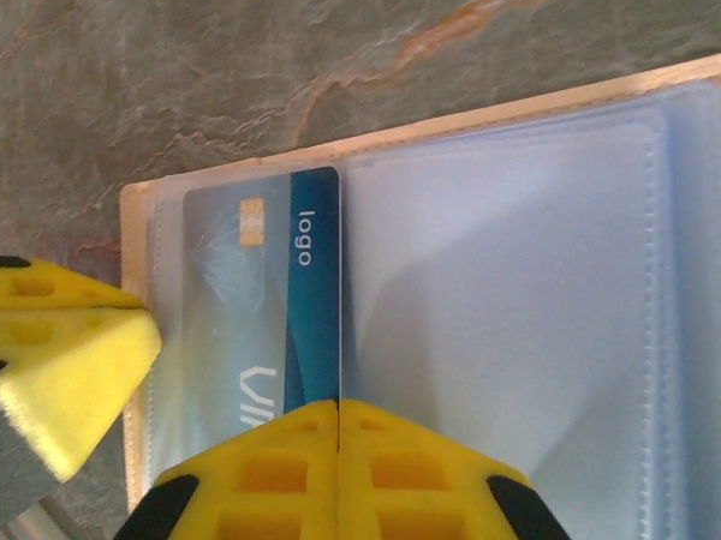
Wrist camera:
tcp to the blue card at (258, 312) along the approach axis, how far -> about 26 mm
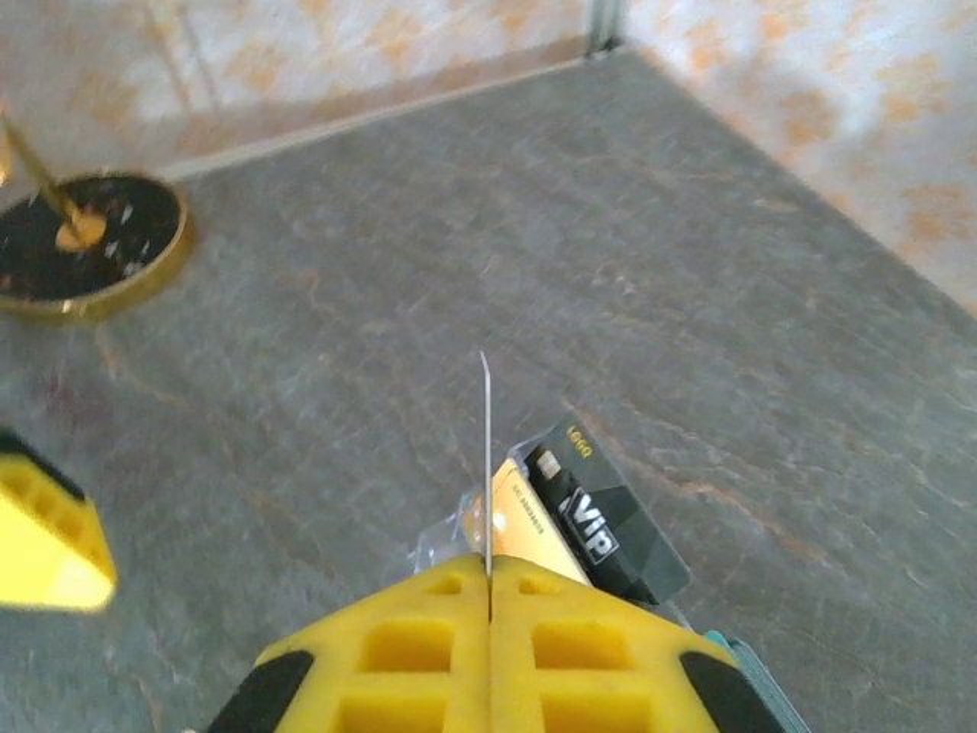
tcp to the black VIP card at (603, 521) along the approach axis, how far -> about 128 mm
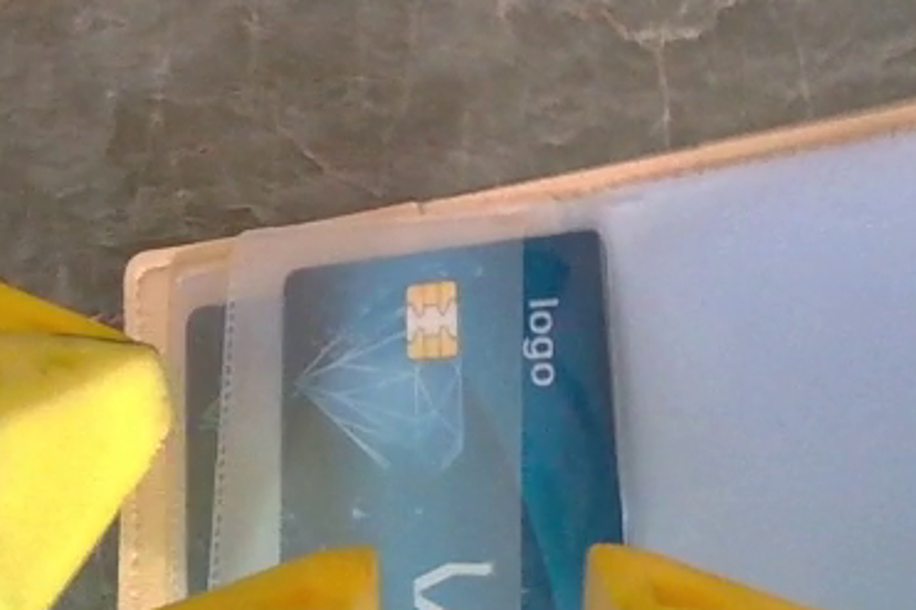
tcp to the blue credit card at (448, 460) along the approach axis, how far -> about 39 mm
